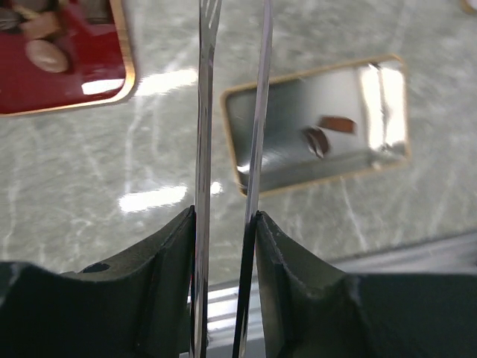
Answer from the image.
the red tray seen at [89, 71] side-to-side offset from the fingertips: 15.9cm left
sensor-to-gold tin seen at [287, 123] distance: 34.6cm
approach-axis distance from fingertips to the red tray seen at [89, 71]: 21.2cm
fingertip-to-gold tin seen at [287, 123] lateral offset: 6.2cm right
